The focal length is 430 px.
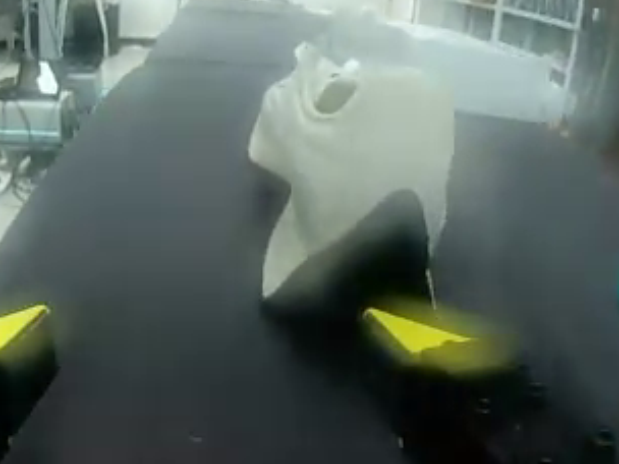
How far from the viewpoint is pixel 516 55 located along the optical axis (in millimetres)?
632

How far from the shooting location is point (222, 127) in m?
0.41

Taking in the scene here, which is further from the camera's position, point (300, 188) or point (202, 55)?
point (202, 55)

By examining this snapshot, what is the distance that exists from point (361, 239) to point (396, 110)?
2.10 inches

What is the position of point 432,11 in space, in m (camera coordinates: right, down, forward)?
(1.653, -2.601, 4.672)

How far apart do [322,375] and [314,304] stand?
0.129 feet

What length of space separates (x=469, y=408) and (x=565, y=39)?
396.3 centimetres

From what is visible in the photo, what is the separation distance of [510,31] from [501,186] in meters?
4.25

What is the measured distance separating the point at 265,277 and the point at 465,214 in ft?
0.60

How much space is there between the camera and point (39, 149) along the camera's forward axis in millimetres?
1720

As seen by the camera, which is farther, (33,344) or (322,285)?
(322,285)

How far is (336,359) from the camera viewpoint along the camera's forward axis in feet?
0.62

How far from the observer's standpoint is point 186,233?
0.828ft

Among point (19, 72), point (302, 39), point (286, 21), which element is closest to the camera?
point (302, 39)

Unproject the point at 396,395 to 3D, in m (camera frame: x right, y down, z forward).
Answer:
(0.020, 0.037, 0.090)

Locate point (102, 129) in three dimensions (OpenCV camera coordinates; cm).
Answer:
(-19.8, -9.7, 37.0)

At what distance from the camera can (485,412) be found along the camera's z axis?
2.69 inches

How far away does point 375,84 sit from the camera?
16.5cm

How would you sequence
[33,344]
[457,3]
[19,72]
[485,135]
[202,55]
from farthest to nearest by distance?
[457,3], [19,72], [202,55], [485,135], [33,344]

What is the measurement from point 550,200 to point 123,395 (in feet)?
1.30

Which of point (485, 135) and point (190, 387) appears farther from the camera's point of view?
point (485, 135)

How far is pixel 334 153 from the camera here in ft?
0.59

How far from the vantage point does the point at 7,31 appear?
341.7cm
